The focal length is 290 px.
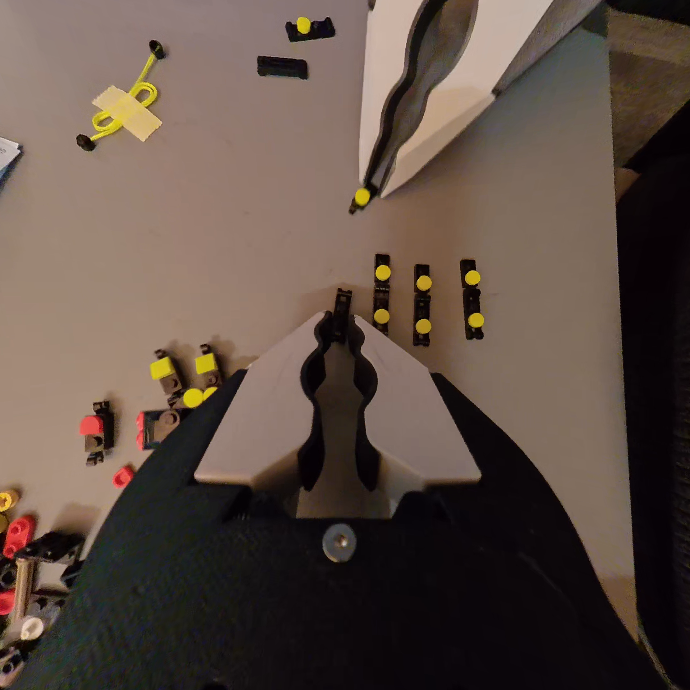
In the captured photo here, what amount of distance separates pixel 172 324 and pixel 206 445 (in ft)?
0.33

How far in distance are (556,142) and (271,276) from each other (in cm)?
20.3

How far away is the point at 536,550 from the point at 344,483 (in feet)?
0.34

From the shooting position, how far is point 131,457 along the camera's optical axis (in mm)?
137

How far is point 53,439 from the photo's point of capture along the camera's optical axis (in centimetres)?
13.4

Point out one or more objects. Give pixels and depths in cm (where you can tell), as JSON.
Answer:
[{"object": "table", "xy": [224, 231], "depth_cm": 15.7}, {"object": "yellow cord", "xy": [123, 108]}]

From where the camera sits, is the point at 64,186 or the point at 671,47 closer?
the point at 64,186

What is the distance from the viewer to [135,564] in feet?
0.17

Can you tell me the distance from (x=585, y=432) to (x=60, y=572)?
0.880ft

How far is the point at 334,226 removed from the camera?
164 mm

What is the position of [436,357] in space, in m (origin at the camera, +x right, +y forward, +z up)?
(0.051, 0.161, -0.007)

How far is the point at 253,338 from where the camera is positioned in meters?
0.15

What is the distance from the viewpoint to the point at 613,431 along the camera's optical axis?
16.5 centimetres

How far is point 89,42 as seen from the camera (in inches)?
6.40

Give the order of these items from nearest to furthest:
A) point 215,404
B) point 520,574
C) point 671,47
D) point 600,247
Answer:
point 520,574 → point 215,404 → point 600,247 → point 671,47

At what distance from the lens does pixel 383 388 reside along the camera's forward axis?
89mm

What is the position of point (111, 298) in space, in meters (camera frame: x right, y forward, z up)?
(-0.117, 0.146, 0.023)

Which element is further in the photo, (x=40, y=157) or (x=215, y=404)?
(x=40, y=157)
